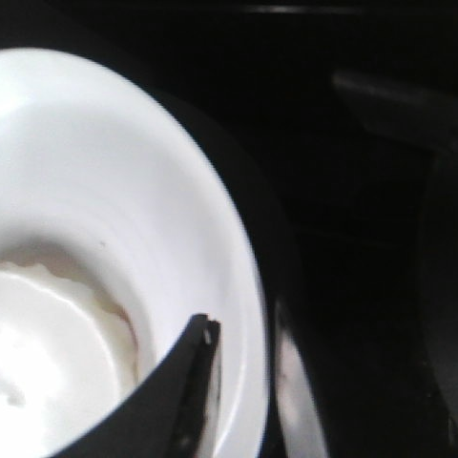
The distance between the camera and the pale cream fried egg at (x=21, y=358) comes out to 7 in.
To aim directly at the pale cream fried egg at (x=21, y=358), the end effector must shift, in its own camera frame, down.
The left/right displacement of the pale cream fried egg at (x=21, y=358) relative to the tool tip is 3 in left.
